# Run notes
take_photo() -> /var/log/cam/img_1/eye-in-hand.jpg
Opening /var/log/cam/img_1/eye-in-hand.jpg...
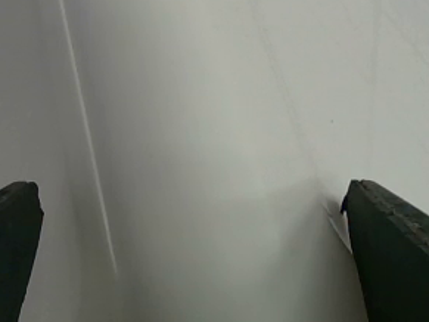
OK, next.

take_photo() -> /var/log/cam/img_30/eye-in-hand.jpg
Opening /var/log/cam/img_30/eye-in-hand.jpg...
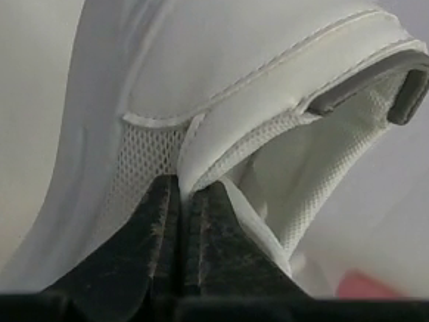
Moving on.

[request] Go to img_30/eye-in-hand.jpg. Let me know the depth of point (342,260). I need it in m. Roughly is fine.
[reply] 0.30 m
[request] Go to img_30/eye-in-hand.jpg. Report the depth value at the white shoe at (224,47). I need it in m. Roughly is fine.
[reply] 0.15 m
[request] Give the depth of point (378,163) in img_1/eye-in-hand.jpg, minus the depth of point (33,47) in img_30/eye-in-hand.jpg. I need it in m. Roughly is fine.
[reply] -0.27 m
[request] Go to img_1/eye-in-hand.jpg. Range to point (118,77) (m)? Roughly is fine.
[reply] 0.15 m
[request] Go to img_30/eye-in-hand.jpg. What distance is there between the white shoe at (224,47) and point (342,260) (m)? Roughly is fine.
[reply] 0.19 m
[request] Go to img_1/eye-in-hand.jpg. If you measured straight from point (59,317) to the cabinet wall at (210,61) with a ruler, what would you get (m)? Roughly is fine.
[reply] 0.08 m
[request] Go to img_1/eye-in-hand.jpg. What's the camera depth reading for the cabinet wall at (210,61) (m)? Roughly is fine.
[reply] 0.16 m
